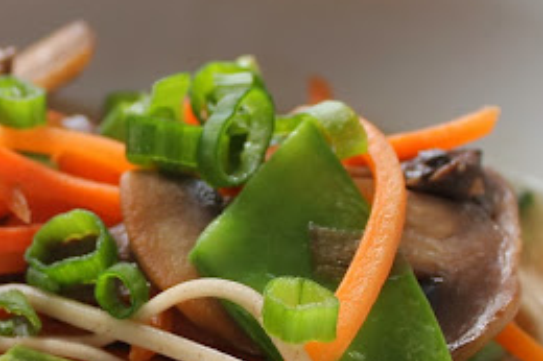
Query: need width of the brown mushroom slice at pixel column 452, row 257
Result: 2.6 centimetres
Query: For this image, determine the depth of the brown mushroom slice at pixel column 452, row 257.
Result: 23.9 centimetres
